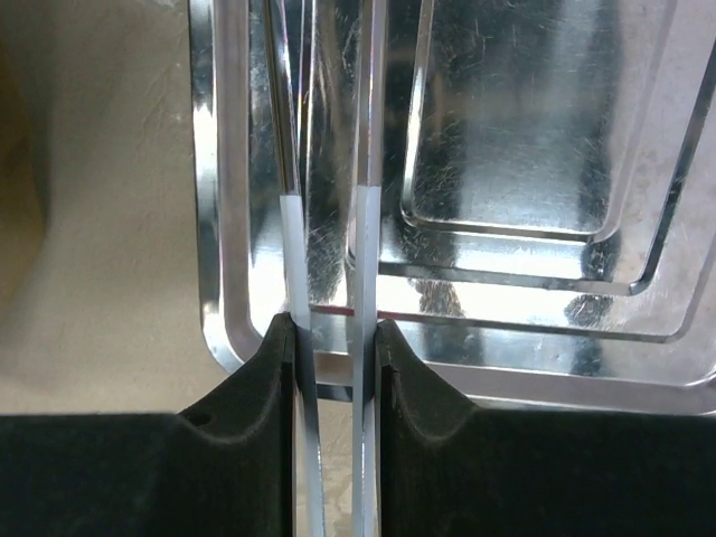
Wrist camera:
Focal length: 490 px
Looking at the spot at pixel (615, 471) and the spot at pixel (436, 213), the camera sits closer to the spot at pixel (615, 471).
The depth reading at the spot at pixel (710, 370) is 0.223 m.
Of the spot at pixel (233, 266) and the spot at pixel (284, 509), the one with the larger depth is the spot at pixel (233, 266).
